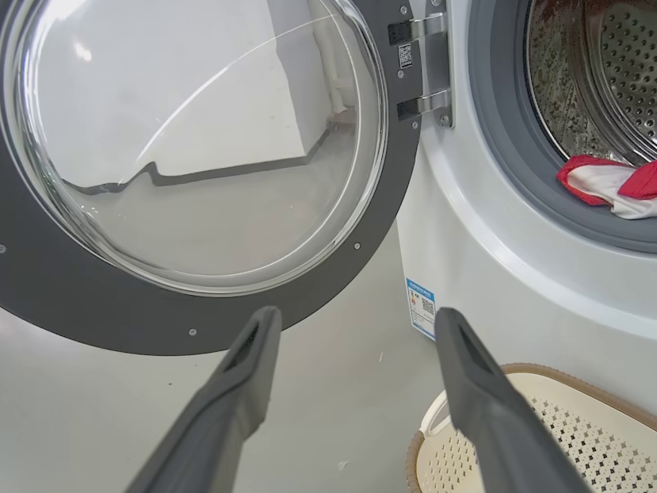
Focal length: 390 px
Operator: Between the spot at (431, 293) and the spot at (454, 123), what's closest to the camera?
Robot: The spot at (454, 123).
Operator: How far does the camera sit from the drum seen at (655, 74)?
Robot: Roughly 524 millimetres.
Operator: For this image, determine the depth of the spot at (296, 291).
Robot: Roughly 422 millimetres.
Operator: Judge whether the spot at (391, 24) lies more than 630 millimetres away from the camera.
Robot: No.
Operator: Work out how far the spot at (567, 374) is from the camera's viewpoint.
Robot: Roughly 422 millimetres.
